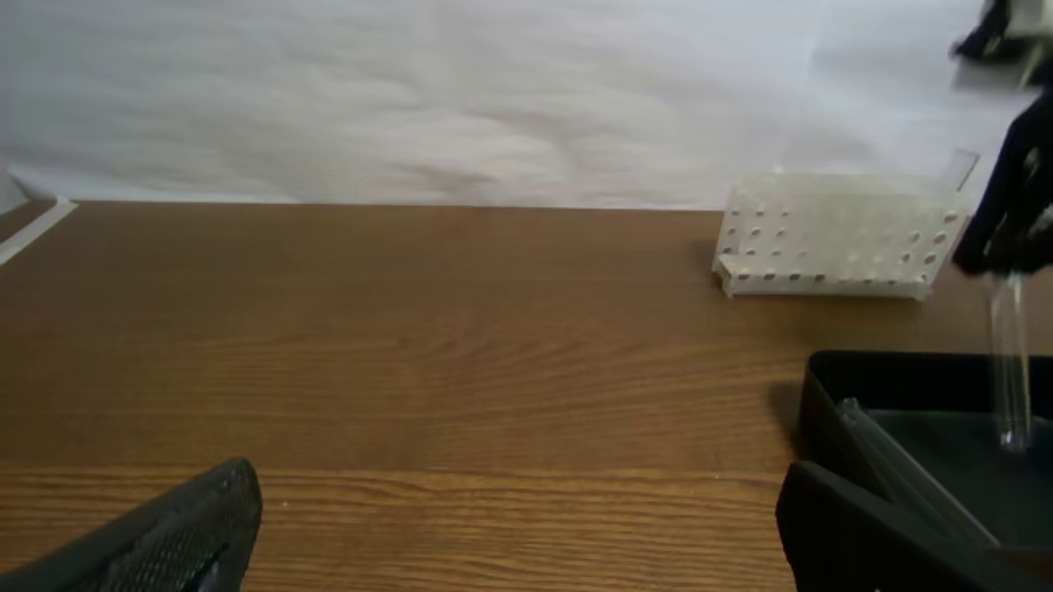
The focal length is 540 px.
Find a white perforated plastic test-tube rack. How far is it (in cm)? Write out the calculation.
Position in the image: (849, 235)
Endpoints: (840, 293), (842, 177)
Span in the image = sqrt((842 - 840)^2 + (293 - 177)^2) = 116 px
Real span ≈ 10.0 cm
Distance = focal length * real span / span in the image = 540 * 10.0 / 116 = 46.6 cm
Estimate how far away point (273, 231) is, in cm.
57.2
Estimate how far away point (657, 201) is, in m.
0.624
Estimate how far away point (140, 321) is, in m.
0.430
